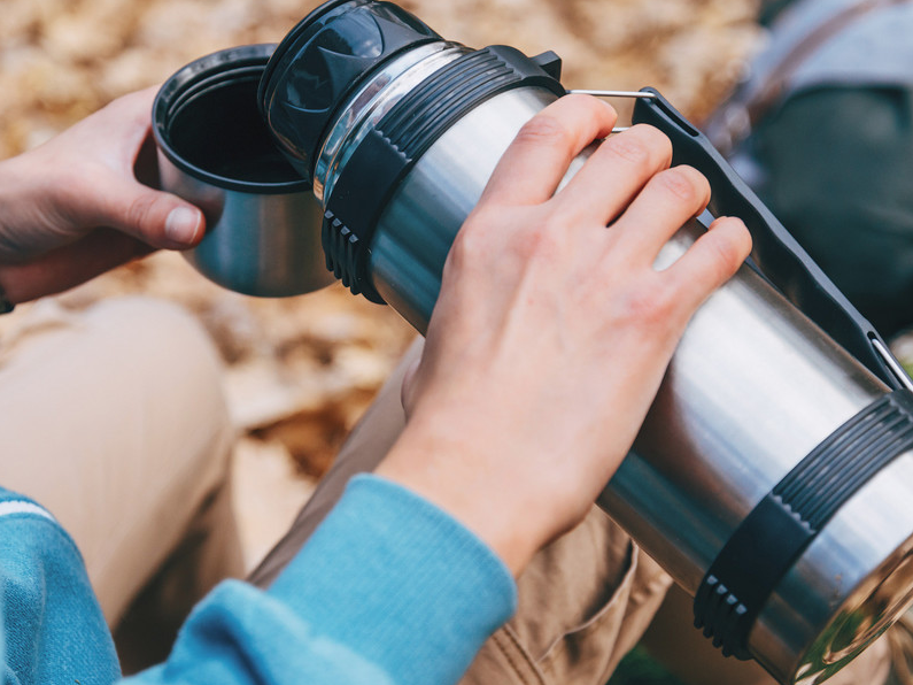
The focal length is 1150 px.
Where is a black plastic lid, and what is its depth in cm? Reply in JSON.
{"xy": [331, 68], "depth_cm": 39.0}
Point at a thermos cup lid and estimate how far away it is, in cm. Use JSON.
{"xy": [237, 179], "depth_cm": 46.9}
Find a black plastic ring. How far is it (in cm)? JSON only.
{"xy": [803, 512], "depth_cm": 32.9}
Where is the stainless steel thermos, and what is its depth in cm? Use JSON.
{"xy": [742, 386], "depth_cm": 34.2}
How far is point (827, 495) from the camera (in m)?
0.327
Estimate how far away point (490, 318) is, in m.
0.323
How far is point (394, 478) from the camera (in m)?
0.308
